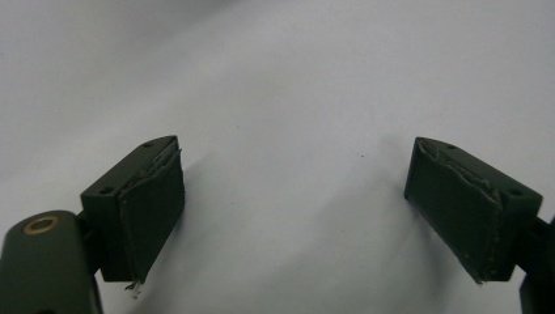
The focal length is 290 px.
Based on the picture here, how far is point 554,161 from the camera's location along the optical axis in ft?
0.357

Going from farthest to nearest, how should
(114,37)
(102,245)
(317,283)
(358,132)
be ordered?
(114,37)
(358,132)
(317,283)
(102,245)

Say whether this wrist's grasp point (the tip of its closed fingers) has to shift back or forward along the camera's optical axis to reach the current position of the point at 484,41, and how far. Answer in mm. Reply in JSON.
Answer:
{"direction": "forward", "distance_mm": 25}

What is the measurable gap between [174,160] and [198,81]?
0.053 meters

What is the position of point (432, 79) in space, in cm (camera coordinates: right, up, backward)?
(6.9, 3.5, -12.6)

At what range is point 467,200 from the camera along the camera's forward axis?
0.227 ft

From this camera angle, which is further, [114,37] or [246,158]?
[114,37]

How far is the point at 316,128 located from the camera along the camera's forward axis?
0.114 meters

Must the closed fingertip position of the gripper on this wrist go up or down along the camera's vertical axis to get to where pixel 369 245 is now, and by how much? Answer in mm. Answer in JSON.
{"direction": "down", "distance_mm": 28}

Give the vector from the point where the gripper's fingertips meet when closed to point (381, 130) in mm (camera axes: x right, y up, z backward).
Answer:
(32, 13, -3)

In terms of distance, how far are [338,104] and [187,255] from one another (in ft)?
0.269

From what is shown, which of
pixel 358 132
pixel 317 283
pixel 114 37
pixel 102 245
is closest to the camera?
pixel 102 245

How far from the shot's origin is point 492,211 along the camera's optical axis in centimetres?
6.3

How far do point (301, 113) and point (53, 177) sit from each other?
0.097 meters

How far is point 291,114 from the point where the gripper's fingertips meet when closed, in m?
0.021

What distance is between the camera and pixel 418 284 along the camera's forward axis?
90 millimetres

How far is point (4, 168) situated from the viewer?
4.14 inches

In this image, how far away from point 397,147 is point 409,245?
1.47 inches

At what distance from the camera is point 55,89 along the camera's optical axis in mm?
121

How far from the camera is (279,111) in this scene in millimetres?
117

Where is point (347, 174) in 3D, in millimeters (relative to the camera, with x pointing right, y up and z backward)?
(26, -6, -106)

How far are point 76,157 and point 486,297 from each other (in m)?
0.150

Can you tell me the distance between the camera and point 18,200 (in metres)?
0.100

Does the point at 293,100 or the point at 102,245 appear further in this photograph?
the point at 293,100

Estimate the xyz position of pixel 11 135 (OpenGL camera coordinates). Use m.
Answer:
(-0.105, 0.009, -0.111)

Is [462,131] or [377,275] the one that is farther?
[462,131]

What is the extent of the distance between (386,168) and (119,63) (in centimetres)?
12.3
